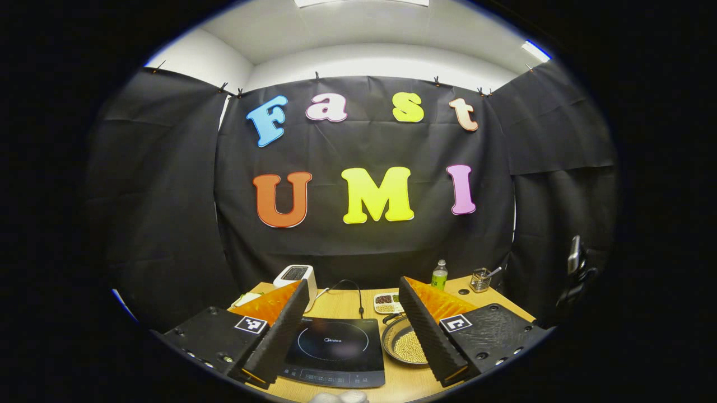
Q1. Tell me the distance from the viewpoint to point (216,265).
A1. From where the picture was taken, point (216,265) is about 0.685 m away.

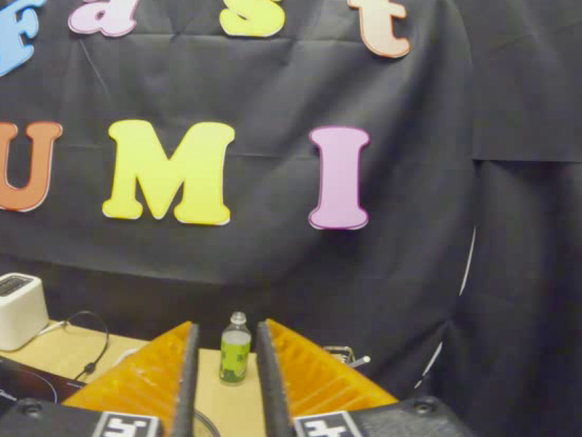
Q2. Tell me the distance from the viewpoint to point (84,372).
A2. From where the picture was taken, point (84,372) is about 0.576 m away.

